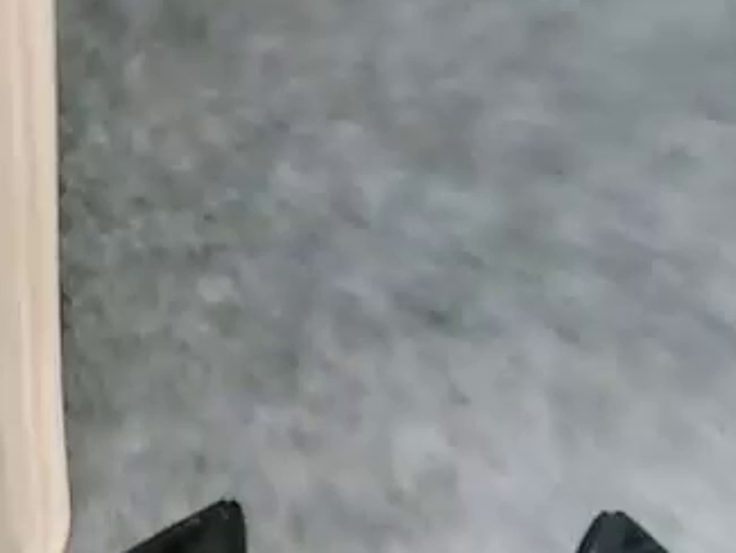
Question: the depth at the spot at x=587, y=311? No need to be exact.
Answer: About 16 centimeters.

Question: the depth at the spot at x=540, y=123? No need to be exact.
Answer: About 15 centimeters.

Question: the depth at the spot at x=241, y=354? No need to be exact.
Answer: About 15 centimeters.

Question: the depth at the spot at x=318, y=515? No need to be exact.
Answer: About 17 centimeters.

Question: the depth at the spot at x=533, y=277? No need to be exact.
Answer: About 15 centimeters.

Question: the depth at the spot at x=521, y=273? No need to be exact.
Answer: About 15 centimeters.

